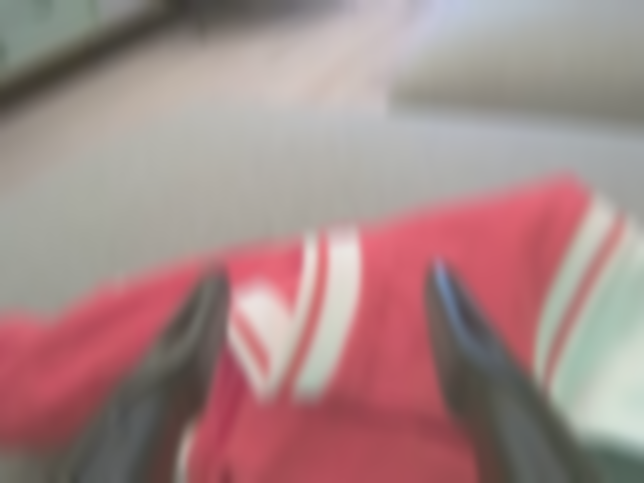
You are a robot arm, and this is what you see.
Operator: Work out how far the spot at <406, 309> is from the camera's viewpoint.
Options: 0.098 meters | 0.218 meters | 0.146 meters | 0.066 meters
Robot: 0.146 meters
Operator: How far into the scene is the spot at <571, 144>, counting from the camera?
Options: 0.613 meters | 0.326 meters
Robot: 0.326 meters
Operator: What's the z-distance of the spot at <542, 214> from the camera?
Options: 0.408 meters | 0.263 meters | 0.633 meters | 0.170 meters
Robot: 0.170 meters
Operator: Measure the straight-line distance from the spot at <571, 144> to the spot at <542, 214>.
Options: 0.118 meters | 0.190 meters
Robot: 0.190 meters
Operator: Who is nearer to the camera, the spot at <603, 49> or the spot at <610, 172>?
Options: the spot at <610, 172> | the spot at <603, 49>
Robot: the spot at <610, 172>
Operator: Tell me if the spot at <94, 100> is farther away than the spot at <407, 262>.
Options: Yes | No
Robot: Yes
